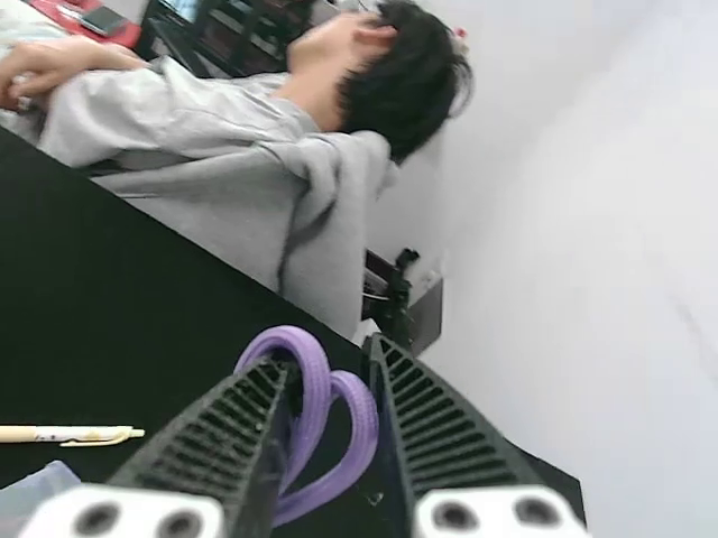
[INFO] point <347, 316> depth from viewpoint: 72 centimeters
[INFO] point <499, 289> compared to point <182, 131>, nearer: point <182, 131>
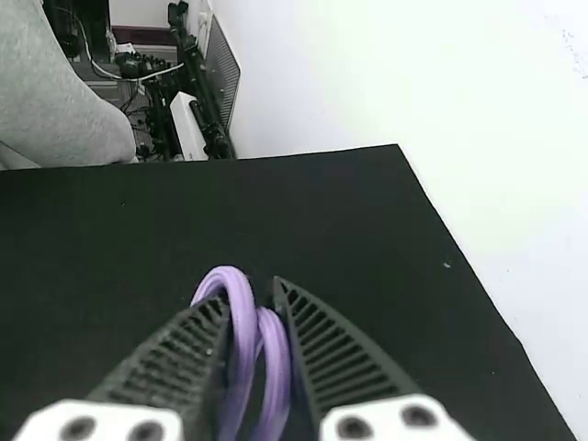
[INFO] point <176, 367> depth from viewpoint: 9 centimeters
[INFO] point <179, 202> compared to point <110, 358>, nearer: point <110, 358>
